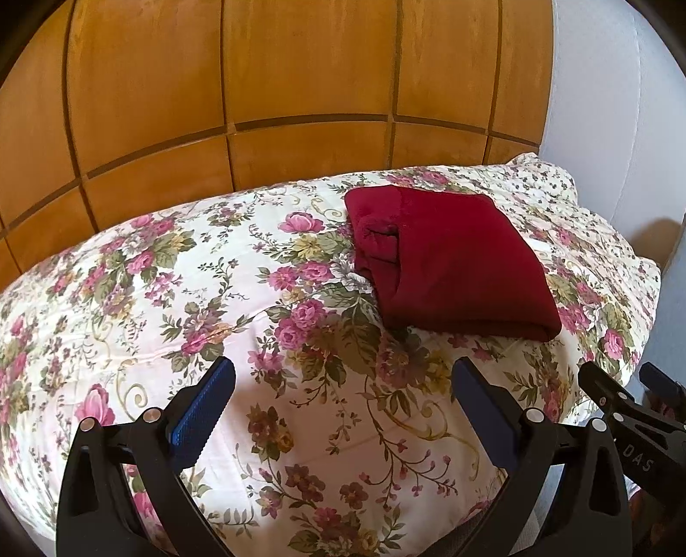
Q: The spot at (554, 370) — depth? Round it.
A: 8 in.
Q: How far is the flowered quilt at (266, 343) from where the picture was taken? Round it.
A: 9 in.
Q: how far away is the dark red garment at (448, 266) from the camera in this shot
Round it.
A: 9 in.
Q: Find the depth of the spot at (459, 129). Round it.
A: 25 in.
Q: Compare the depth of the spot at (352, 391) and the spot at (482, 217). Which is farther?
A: The spot at (482, 217).
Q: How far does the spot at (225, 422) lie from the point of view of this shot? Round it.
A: 6 in.
